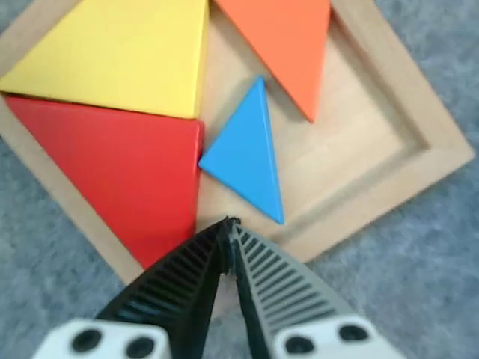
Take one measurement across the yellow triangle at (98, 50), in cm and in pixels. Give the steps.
Physical size ≈ 5.7 cm
Endpoints: (33, 45), (200, 59)
Apparent size = √((200 - 33)² + (59 - 45)²) = 168 px
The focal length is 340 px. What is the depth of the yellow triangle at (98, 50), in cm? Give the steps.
Distance = focal length × physical size / apparent size = 340 × 5.7 / 168 = 11.5 cm
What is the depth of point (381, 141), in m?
0.11
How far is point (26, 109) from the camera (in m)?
0.12
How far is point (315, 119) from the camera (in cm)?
11.2
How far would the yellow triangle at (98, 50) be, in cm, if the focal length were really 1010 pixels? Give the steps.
Distance = focal length × physical size / apparent size = 1010 × 5.7 / 168 = 34.3 cm
